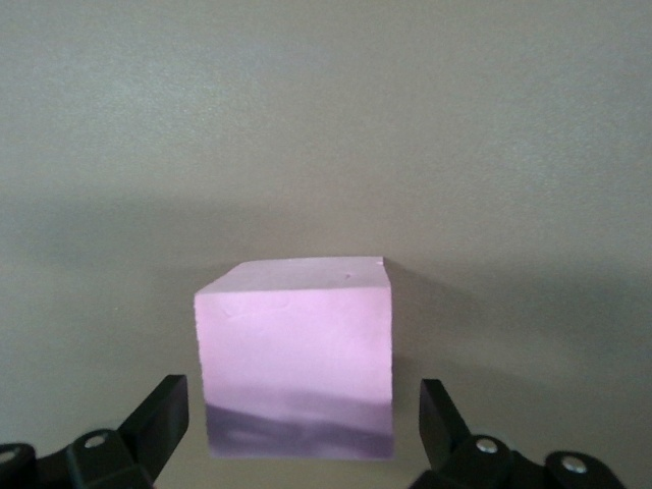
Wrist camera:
Along the gripper frame's vertical axis, how far is the pink block at [295, 331] from where the gripper points? Give it in inches.
Answer:
1.6 in up
